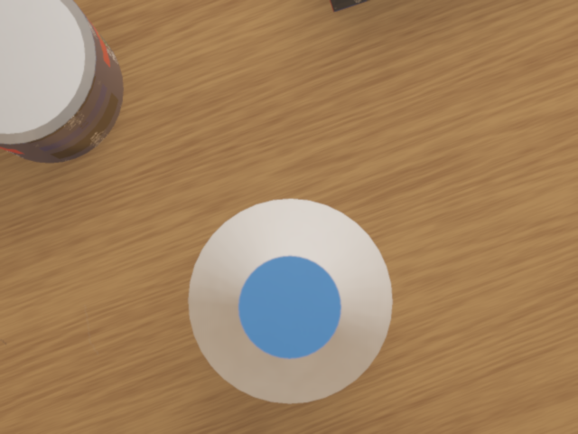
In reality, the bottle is 7.5 cm wide.
